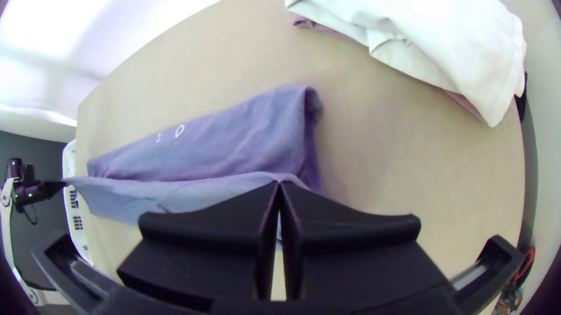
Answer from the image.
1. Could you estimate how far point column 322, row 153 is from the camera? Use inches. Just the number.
8.6
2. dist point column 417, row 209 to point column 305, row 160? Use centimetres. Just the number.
14.4
